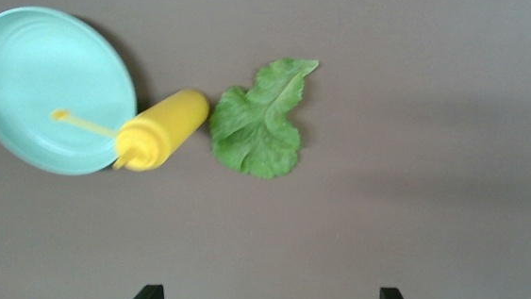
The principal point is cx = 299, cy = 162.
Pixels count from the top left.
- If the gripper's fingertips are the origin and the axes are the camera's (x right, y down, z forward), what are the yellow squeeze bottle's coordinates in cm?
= (-11.6, -8.2, 14.7)
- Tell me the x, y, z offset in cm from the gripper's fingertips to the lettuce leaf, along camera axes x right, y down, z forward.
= (-4.3, -8.6, 29.0)
